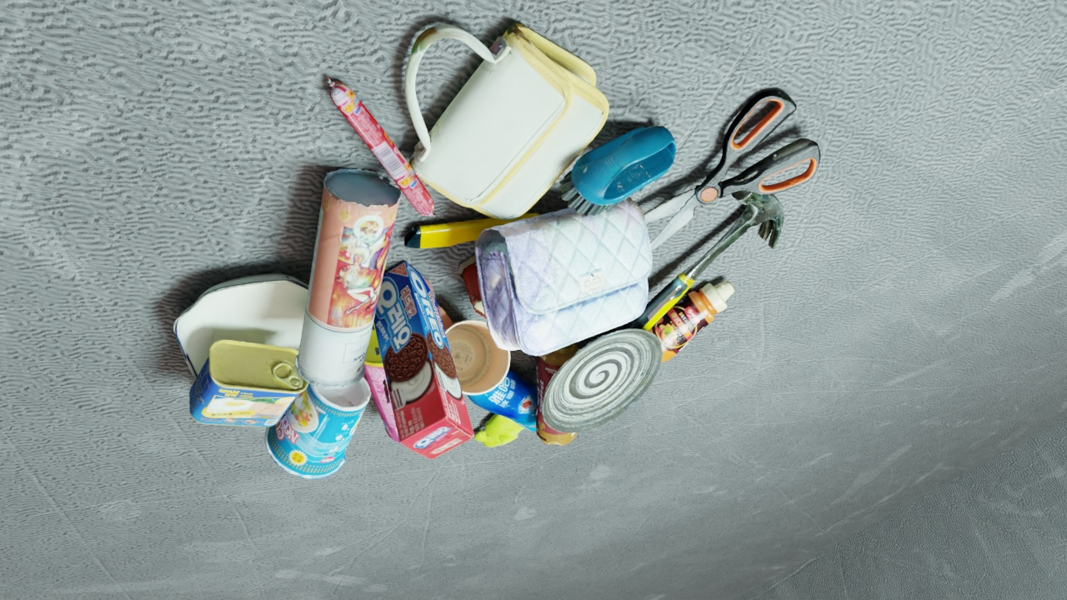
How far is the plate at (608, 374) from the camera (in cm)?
97.7
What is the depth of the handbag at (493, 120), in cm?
66.5
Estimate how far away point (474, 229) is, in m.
0.798
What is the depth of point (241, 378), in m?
0.782
